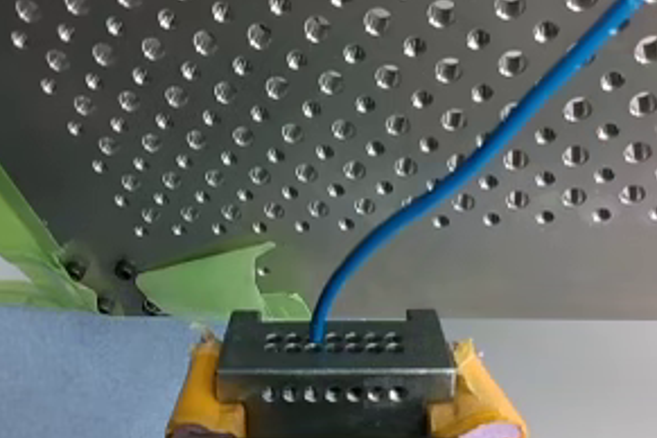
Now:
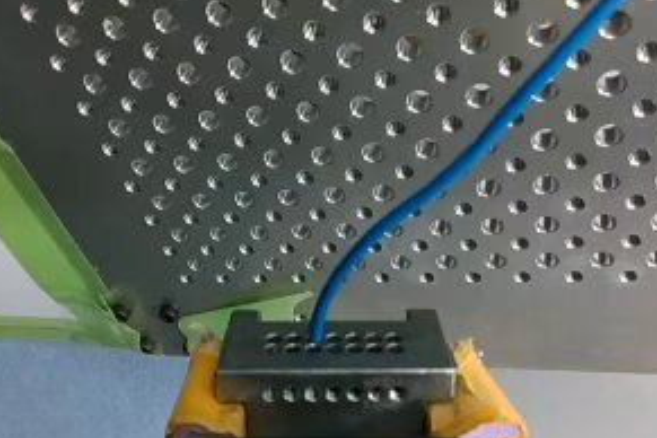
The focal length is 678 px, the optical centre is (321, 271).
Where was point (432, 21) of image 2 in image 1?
out of view
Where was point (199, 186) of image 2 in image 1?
[149, 126]
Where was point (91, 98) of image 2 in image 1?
[25, 27]
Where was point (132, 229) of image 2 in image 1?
[80, 177]
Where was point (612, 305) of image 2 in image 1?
[586, 248]
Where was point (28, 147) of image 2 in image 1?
out of view
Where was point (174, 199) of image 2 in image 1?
[123, 143]
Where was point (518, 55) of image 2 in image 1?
out of view
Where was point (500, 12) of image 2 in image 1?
out of view
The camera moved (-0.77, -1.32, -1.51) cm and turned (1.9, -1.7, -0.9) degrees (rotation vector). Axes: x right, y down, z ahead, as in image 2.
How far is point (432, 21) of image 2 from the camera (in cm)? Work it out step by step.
Same point in image 1: out of view, so can't triangulate
Estimated depth ≈ 21.3 cm
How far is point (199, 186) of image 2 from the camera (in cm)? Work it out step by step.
Same point in image 1: (149, 126)
Lens distortion: small
With the camera's turn undone = (149, 126) rotated by (-1.9, 1.7, 0.9) degrees = (173, 148)
Shift in y = 148 − 186 = -38 px
Pixels from centre = 148 − 271 = -123 px
Depth = (focal length × move down − pixels from centre × move ahead) / shift = (678 × (-1.32) − (-123) × (-1.51)) / (-38) = (-894.96 − 185.73) / (-38) = -1080.69 / (-38) = 28.4 cm
